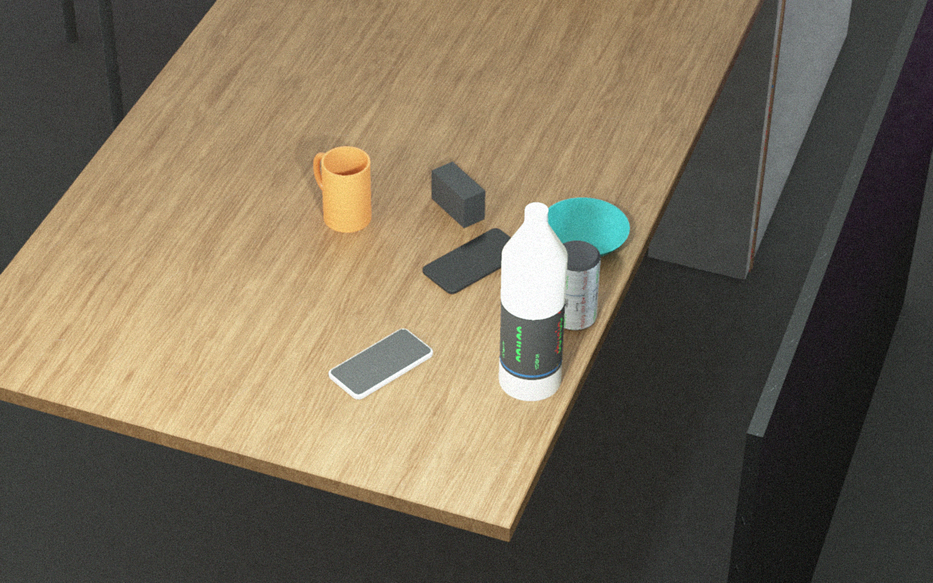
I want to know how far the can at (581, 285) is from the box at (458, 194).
about 0.30 m

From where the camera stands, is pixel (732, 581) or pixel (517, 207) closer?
pixel (732, 581)

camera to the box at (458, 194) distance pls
about 3.42 m

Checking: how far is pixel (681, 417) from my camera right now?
about 4.24 m

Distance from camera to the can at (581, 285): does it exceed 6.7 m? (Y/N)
N

